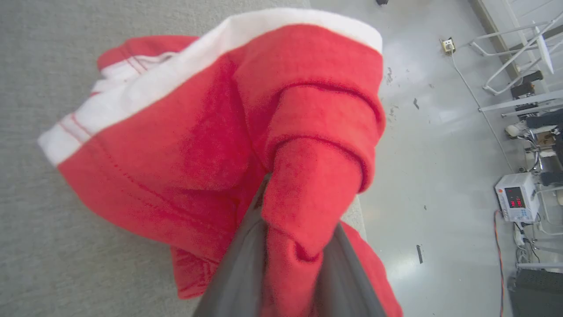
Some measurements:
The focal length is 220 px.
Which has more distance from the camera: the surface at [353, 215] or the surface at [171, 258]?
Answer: The surface at [353, 215]
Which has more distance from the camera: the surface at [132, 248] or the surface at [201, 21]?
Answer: The surface at [201, 21]
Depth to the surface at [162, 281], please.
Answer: ~11.1 cm
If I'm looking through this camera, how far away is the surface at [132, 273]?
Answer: ~10.5 cm
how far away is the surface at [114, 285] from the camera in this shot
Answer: ~10.0 cm
